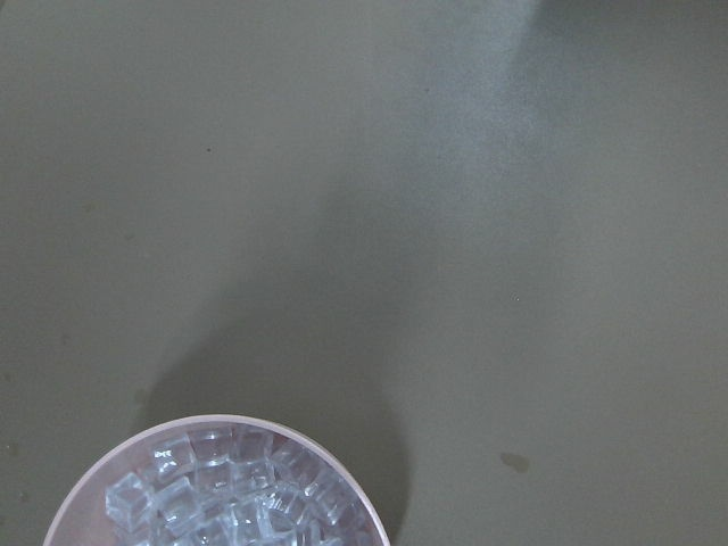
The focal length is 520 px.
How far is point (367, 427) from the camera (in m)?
0.383
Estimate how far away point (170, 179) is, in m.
0.406
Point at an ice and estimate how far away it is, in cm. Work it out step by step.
Pixel: (127, 497)
Opposite edges: (113, 486), (146, 519)
Size in the image = √((146 - 113)² + (519 - 486)²) = 47 px
Real size ≈ 2.9 cm
Depth = focal length × real size / size in the image = 520 × 2.9 / 47 = 32.1 cm
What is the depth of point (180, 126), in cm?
41.1
